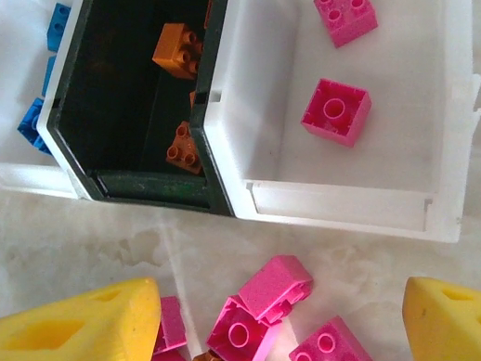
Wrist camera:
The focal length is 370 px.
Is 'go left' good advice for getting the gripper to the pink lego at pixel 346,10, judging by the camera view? no
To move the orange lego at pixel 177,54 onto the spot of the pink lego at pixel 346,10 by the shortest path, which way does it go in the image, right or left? right
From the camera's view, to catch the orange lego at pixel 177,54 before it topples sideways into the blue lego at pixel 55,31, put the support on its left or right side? left
